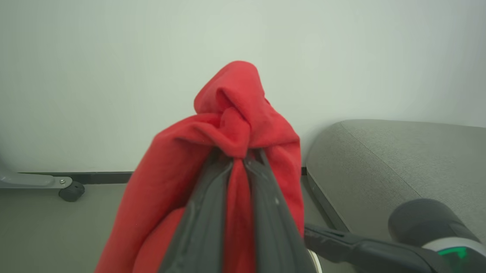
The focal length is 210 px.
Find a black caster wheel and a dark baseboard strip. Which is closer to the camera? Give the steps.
Black caster wheel: pixel (70, 193), depth ≈ 60.0 cm
Dark baseboard strip: pixel (96, 177), depth ≈ 67.3 cm
Depths: 60.0 < 67.3
Closer: black caster wheel
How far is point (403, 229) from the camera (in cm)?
13.7
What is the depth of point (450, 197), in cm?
44.0
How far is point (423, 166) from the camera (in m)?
0.519
